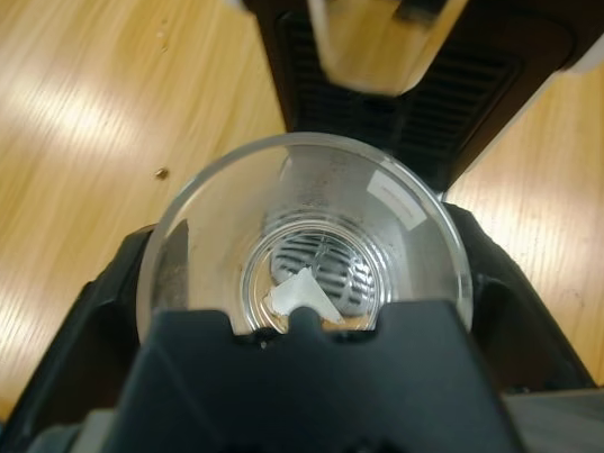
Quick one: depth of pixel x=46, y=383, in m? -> 0.062m
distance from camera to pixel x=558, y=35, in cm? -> 7.7cm
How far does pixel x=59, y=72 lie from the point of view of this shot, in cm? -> 24.9cm
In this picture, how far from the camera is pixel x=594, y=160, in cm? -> 19.3cm
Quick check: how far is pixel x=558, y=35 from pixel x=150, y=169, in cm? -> 21.4cm
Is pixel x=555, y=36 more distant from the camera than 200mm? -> no
